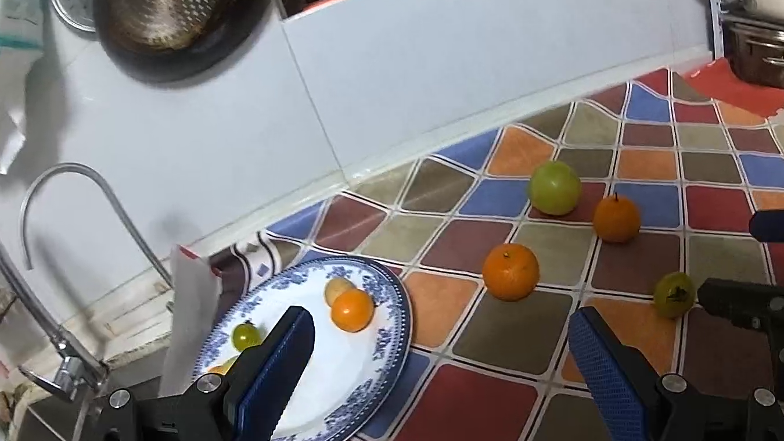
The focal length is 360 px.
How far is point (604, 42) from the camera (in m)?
0.444
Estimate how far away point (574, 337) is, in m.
0.103
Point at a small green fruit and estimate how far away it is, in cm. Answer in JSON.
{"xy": [246, 335], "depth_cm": 26.6}
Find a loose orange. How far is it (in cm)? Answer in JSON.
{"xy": [511, 271], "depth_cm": 24.2}
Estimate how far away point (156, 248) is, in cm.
36.2
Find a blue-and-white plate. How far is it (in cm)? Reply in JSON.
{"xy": [380, 377], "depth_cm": 21.5}
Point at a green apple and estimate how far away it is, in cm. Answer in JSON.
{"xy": [553, 187], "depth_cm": 30.0}
